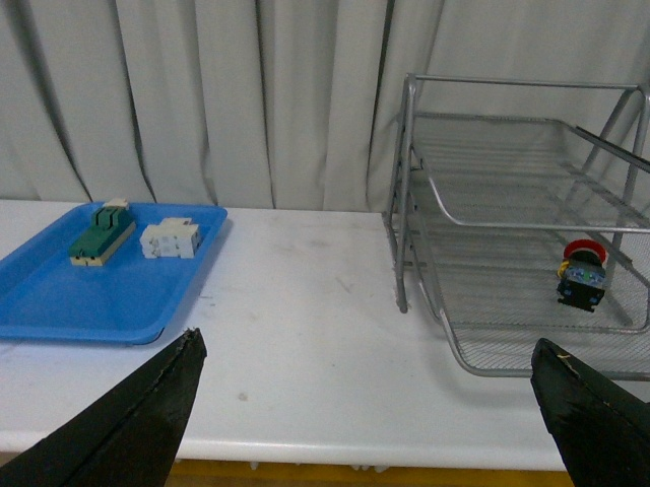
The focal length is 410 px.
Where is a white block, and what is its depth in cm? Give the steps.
Pixel: (171, 237)
Edges: (140, 237), (200, 237)
Size in pixels = 200 - 140 = 60 px
Real size ~ 8.7 cm
Depth = focal length * real size / size in pixels = 410 * 8.7 / 60 = 59.4 cm
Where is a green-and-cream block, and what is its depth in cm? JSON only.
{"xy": [101, 231], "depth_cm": 62.6}
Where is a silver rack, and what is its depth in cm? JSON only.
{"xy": [406, 193], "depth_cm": 51.2}
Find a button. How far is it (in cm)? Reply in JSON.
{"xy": [583, 275], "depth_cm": 38.9}
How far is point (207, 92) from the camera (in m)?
0.623
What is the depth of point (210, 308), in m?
0.511
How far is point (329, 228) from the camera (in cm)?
70.2
